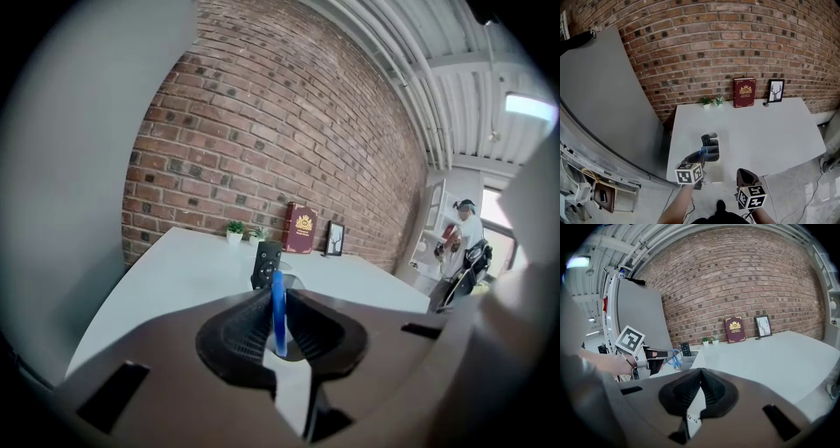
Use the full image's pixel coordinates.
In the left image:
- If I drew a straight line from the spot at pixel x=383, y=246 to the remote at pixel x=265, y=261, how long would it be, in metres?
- Around 1.642 metres
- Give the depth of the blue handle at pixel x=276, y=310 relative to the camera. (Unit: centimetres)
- Around 9.2 centimetres
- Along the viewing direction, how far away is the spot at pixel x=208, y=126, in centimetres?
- Around 39.9 centimetres
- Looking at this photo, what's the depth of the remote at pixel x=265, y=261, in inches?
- Around 6.5 inches
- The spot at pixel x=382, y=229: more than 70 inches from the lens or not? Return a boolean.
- False
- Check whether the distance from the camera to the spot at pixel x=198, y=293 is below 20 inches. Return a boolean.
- True
